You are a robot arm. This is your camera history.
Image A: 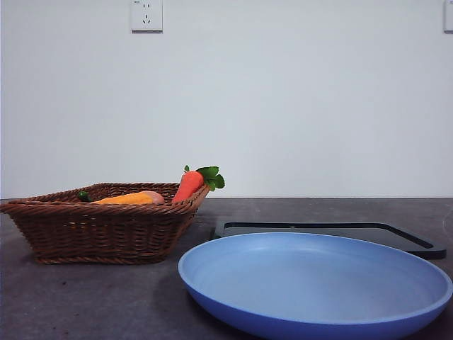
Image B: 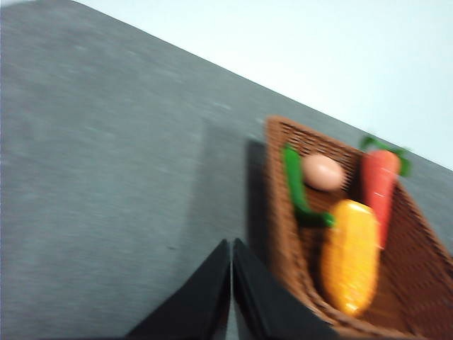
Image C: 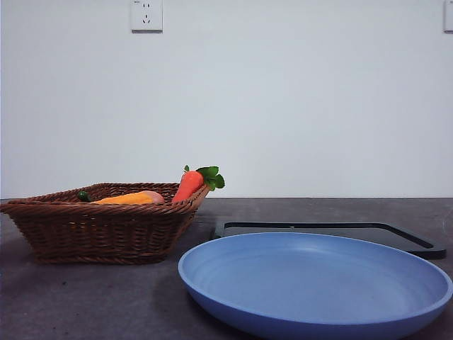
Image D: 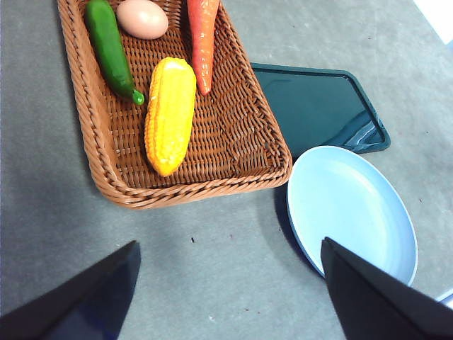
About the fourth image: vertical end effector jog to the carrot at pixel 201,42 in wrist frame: 8.0 centimetres up
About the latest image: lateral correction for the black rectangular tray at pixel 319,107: right
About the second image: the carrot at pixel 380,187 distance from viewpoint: 38.9 centimetres
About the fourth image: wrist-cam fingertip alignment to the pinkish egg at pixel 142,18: 10.2 centimetres left, 10.4 centimetres up
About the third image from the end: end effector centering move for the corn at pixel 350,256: 9.6 centimetres right, 8.7 centimetres down
